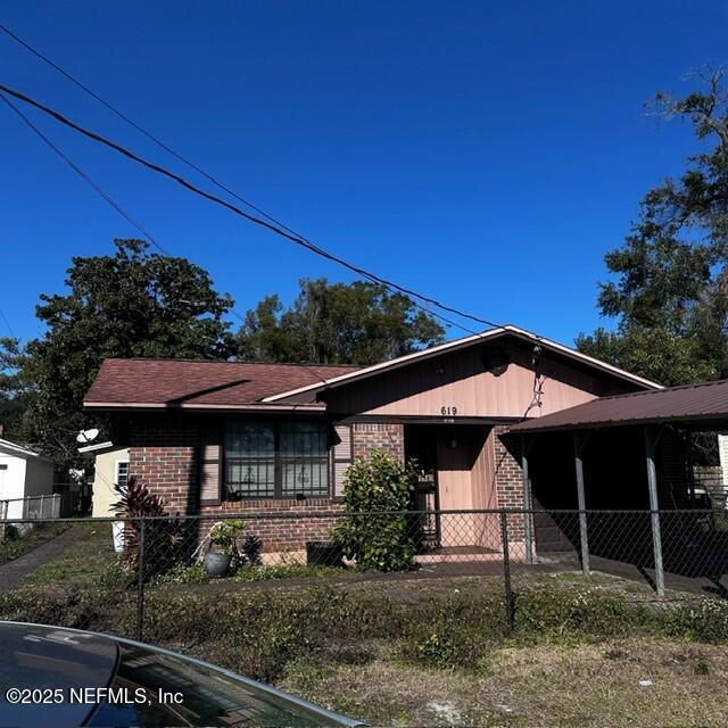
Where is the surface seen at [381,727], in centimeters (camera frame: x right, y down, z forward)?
(11, 233, 421)

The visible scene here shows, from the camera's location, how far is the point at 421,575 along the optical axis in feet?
33.7

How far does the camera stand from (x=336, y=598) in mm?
6809

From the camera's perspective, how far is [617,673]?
5301mm

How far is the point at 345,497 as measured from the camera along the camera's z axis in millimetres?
11078

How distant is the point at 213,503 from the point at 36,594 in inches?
121

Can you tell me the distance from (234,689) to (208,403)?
8668mm

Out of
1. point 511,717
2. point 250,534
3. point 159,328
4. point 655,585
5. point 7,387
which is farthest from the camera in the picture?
point 7,387

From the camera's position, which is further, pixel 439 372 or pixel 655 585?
pixel 439 372

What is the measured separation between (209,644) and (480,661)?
246cm

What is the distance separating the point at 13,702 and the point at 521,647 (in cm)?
520

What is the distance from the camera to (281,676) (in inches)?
207

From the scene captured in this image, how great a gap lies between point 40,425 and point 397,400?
25.3 metres

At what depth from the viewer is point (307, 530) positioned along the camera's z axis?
447 inches

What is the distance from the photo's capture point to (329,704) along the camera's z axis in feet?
15.5

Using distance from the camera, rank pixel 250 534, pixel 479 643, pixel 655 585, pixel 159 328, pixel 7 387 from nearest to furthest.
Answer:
pixel 479 643
pixel 655 585
pixel 250 534
pixel 159 328
pixel 7 387

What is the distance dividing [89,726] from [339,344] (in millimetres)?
40392

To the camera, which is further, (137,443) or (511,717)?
(137,443)

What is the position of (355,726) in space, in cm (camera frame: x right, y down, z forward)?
(-3, 119, 216)

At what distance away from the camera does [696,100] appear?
28.6 meters

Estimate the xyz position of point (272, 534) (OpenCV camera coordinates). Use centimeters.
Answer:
(-156, 289, 1115)

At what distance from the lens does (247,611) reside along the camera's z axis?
6.64m

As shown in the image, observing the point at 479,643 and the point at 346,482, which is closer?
the point at 479,643
